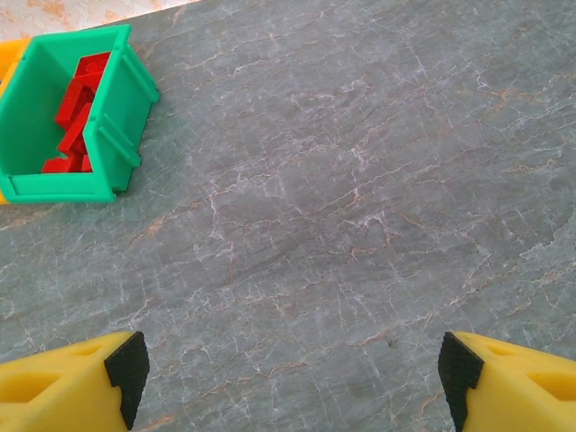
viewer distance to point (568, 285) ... 261 mm
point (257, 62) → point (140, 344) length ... 396 mm
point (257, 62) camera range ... 423 mm
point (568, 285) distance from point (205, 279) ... 286 mm
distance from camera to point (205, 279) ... 320 mm
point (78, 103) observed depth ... 405 mm
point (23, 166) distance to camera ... 370 mm
